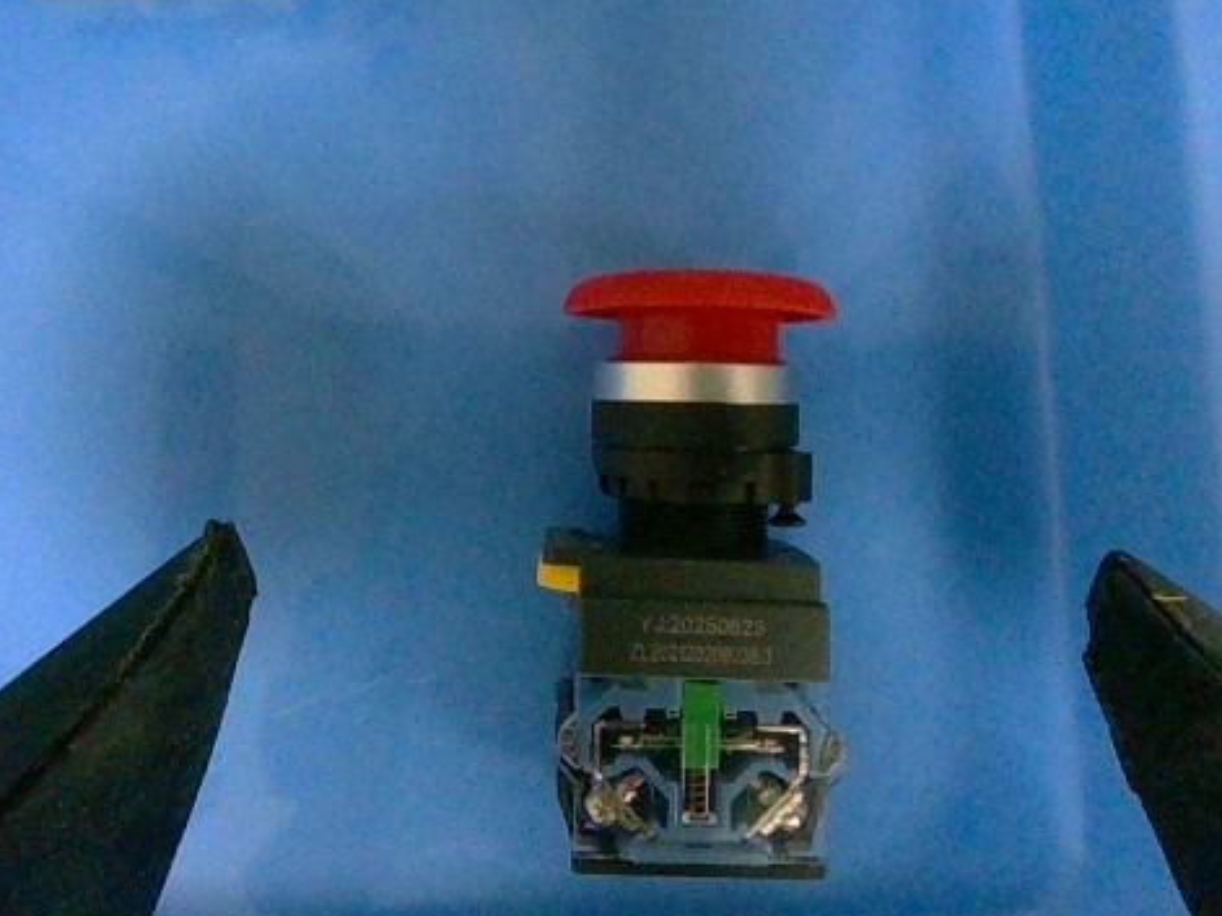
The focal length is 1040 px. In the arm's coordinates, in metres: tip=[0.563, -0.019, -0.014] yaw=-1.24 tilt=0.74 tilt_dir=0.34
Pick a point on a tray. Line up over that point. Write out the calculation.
Tray: pixel (377, 333)
Where the gripper would land: (625, 546)
Offset right in the picture ≈ -0.038 m
Offset up in the picture ≈ 0.033 m
Picture right, in the arm's axes = (cos(yaw), sin(yaw)) = (cos(-1.24), sin(-1.24)) = (0.325, -0.946)
Picture up, in the arm's axes = (-sin(yaw), cos(yaw)) = (0.946, 0.325)
Move = offset right × picture right + offset up × picture up = -0.038 × (0.325, -0.946) + 0.033 × (0.946, 0.325) = (0.019, 0.047) m
Target = tip + move = (0.563, -0.019) + (0.019, 0.047) = (0.582, 0.028) m
Distance to move = √(0.019² + 0.047²) = 0.051 m
Lined up to begin with (within 0.02 m)? 0.051 ≥ 0.02, so no
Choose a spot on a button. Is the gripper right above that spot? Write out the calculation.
Button: pixel (694, 598)
Where the gripper would land: (625, 546)
Offset right in the picture ≈ 0.008 m
Offset up in the picture ≈ -0.006 m
Picture right, in the arm's axes = (cos(yaw), sin(yaw)) = (cos(-1.24), sin(-1.24)) = (0.325, -0.946)
Picture up, in the arm's axes = (-sin(yaw), cos(yaw)) = (0.946, 0.325)
Move = offset right × picture right + offset up × picture up = 0.008 × (0.325, -0.946) + (-0.006) × (0.946, 0.325) = (-0.003, -0.010) m
Target = tip + move = (0.563, -0.019) + (-0.003, -0.010) = (0.560, -0.029) m
Distance to move = √((-0.003)² + (-0.010)²) = 0.010 m
Lined up (within 0.02 m)? 0.010 < 0.02, so yes
